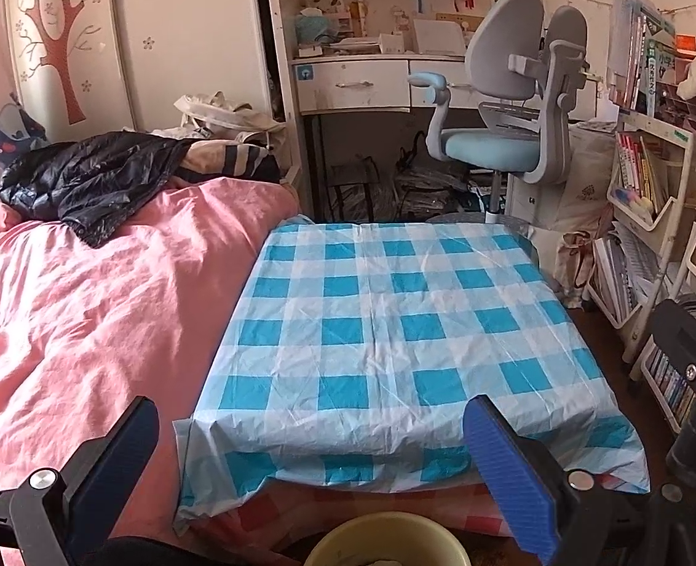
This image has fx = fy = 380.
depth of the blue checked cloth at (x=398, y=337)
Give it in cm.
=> About 48.6 cm
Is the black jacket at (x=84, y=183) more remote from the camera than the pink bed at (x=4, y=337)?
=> Yes
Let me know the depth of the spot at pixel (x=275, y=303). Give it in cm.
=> About 55.7 cm
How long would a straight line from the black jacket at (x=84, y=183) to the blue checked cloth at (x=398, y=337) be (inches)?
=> About 34.9 in
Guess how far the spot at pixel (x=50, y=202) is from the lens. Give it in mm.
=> About 842 mm
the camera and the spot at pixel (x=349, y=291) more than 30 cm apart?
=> Yes
